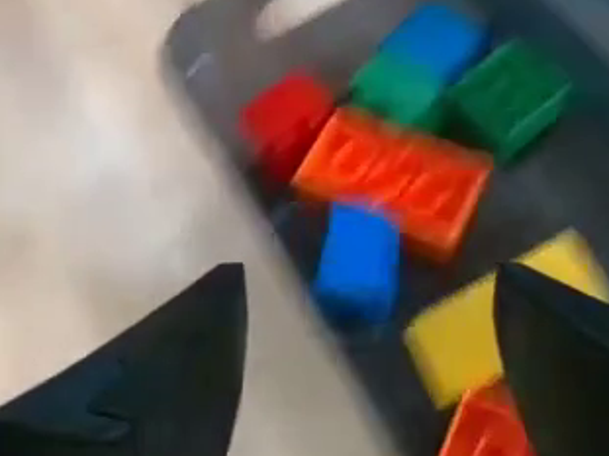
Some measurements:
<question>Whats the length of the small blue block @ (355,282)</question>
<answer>close to 0.039 m</answer>
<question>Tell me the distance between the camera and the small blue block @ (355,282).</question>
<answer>Estimated at 0.202 m.</answer>
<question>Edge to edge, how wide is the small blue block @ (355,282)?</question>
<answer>It's about 0.025 m across.</answer>
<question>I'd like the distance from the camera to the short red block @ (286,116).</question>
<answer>0.247 m from the camera.</answer>
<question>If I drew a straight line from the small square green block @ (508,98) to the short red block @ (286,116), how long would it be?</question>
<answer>About 0.088 m, straight-line.</answer>
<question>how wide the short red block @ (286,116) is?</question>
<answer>My estimate is 0.028 m.</answer>
